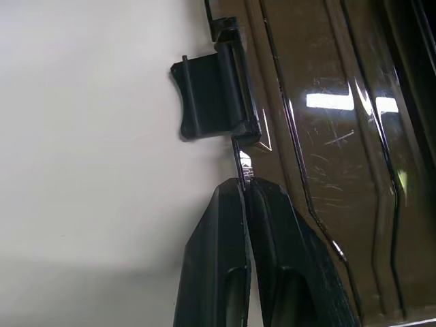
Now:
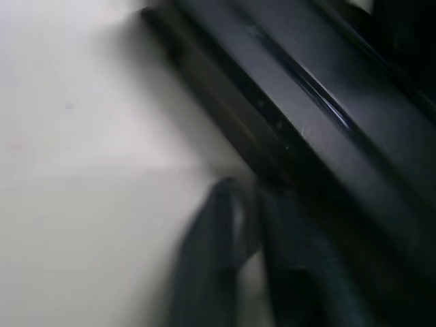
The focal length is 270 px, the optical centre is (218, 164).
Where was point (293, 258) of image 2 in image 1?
on the gripper
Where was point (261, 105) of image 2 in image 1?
moved
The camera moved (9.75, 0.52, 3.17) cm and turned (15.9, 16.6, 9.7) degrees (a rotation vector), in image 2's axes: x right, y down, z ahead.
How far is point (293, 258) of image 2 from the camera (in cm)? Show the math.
Same point in image 1: it moves with the camera, so can't triangulate
Estimated depth ≈ 6.1 cm
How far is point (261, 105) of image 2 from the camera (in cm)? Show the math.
Same point in image 1: it moved, so can't triangulate
Estimated depth ≈ 8.6 cm
